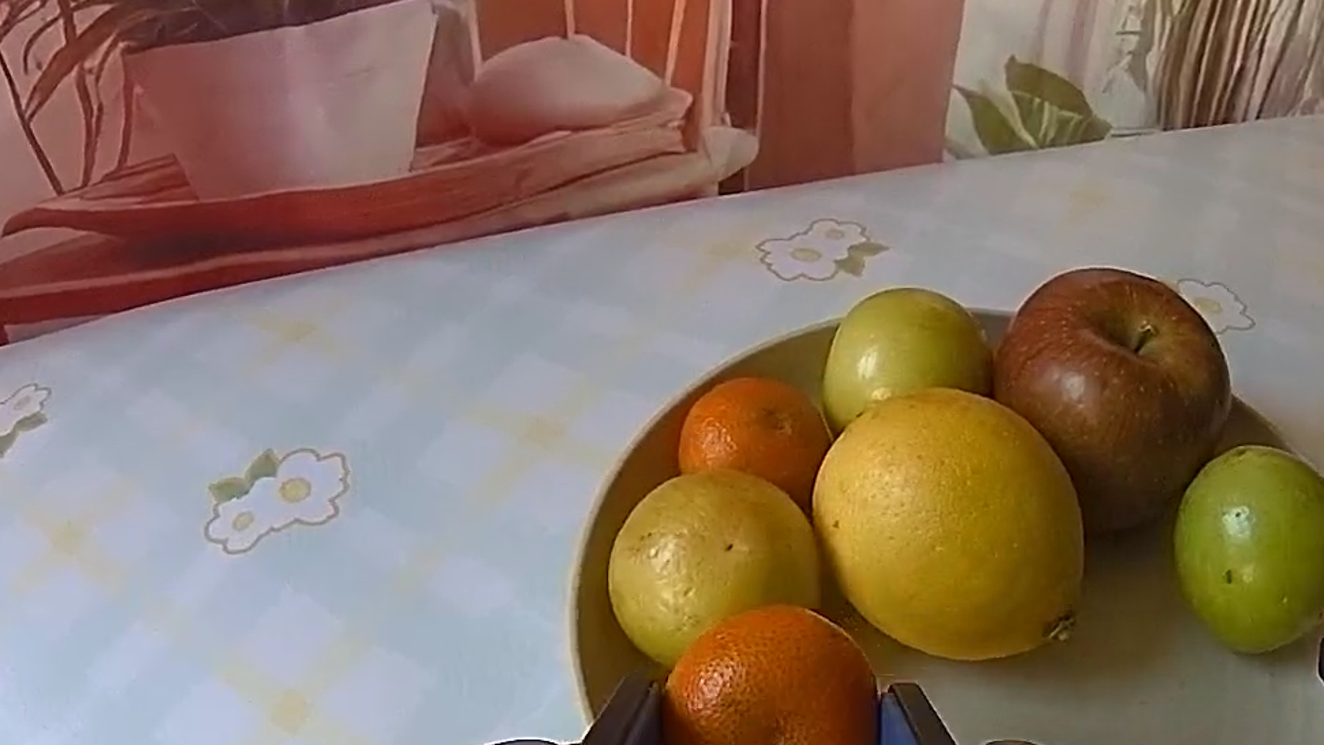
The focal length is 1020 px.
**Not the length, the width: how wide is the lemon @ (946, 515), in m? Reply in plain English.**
The real-world width of the lemon @ (946, 515) is close to 0.053 m.

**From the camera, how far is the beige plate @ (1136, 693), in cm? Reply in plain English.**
The distance from the camera to the beige plate @ (1136, 693) is 22.6 cm.

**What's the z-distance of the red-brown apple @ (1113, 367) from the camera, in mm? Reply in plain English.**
The range from the camera to the red-brown apple @ (1113, 367) is 224 mm.

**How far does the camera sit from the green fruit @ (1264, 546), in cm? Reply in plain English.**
The z-distance from the camera to the green fruit @ (1264, 546) is 20.8 cm.

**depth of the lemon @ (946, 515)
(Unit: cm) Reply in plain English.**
The lemon @ (946, 515) has a depth from the camera of 20.1 cm.

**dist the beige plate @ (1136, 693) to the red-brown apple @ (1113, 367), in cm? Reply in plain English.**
A string stretched from the beige plate @ (1136, 693) to the red-brown apple @ (1113, 367) would measure 7.7 cm.

